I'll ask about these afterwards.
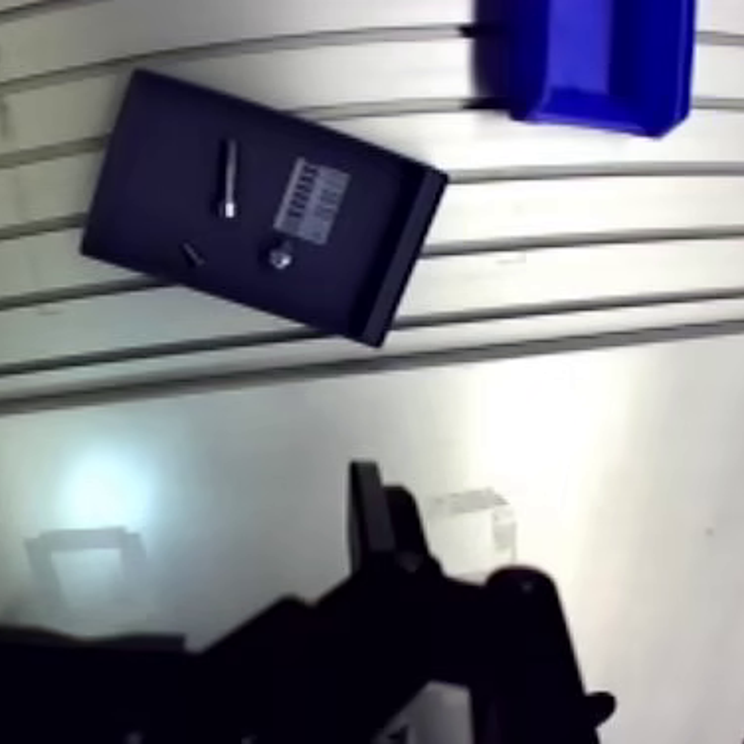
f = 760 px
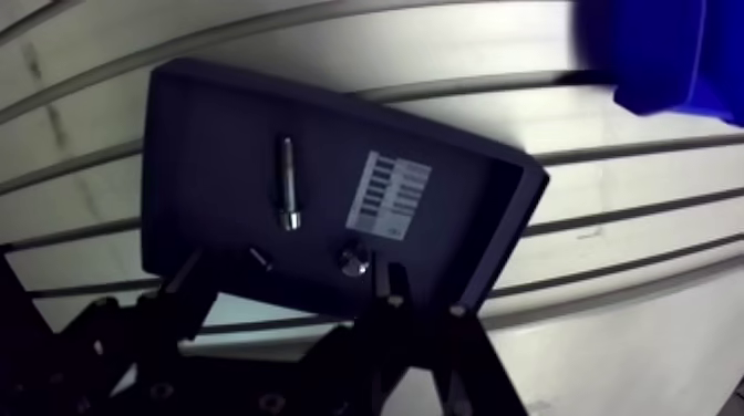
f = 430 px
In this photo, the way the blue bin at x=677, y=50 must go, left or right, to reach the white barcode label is left.
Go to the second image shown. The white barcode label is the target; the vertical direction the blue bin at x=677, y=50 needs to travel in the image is down.
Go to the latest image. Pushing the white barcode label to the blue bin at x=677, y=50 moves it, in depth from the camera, closer
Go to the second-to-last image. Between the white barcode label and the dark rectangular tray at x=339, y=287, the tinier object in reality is the white barcode label.
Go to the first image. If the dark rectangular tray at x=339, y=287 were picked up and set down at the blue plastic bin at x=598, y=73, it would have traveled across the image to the right.
